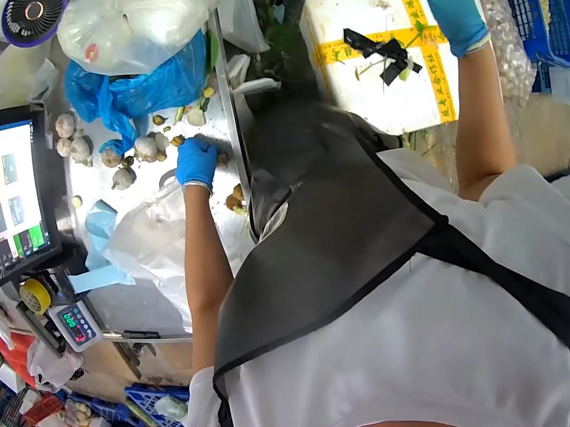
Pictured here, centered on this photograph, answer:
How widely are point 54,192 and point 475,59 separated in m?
0.93

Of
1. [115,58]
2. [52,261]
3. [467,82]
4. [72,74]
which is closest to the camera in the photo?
[467,82]

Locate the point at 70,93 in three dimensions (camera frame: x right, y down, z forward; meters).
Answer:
(-0.487, -0.256, 0.458)

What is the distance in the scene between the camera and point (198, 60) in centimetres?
47.8

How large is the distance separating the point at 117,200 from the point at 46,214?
9.22 inches

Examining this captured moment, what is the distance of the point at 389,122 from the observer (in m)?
0.73

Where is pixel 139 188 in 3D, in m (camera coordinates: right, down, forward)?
(-0.358, -0.056, 0.634)

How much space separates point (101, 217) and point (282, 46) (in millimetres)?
965

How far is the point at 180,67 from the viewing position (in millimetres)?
440

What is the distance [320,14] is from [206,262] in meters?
0.66

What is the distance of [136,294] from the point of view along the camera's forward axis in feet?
2.57

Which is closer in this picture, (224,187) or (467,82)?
(467,82)

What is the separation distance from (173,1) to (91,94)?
28.8 cm

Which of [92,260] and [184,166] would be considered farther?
[92,260]

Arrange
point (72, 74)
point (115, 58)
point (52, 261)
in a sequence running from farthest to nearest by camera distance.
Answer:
point (52, 261)
point (72, 74)
point (115, 58)

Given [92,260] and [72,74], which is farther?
[92,260]

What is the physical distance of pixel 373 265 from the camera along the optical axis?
18.4cm

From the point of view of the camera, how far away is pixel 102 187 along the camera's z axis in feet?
2.11

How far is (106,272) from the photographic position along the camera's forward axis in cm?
67.6

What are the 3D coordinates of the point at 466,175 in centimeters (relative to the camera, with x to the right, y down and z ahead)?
(25.8, -5.1, 34.3)

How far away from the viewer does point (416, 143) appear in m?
1.43

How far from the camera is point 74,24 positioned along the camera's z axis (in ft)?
1.02

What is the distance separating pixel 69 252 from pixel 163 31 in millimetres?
684
